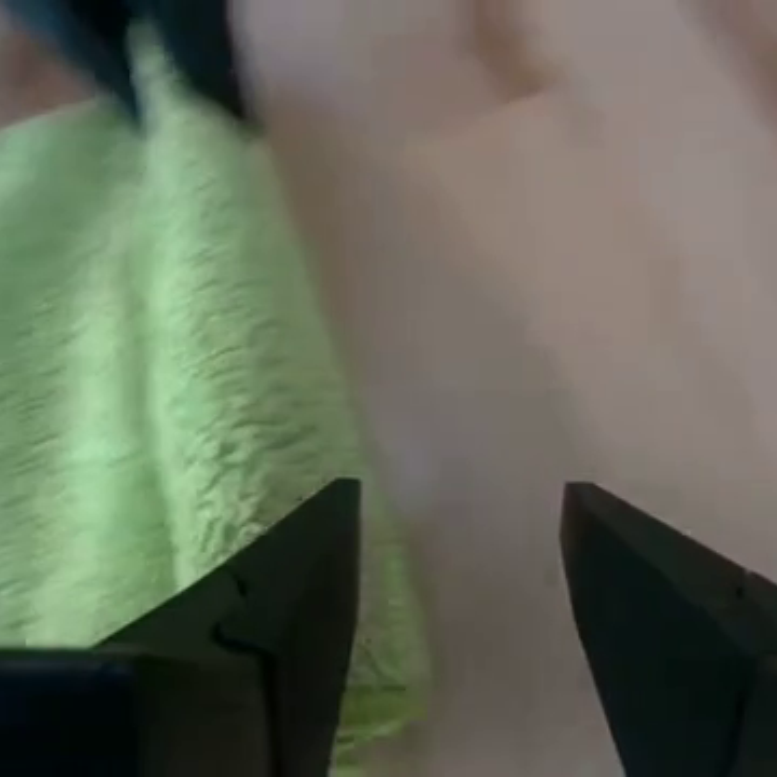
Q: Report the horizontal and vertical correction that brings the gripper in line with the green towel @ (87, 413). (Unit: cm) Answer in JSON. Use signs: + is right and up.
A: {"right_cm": -7.9, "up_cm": 0.2}
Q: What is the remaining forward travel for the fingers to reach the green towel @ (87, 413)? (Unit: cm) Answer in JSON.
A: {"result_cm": 4.1}
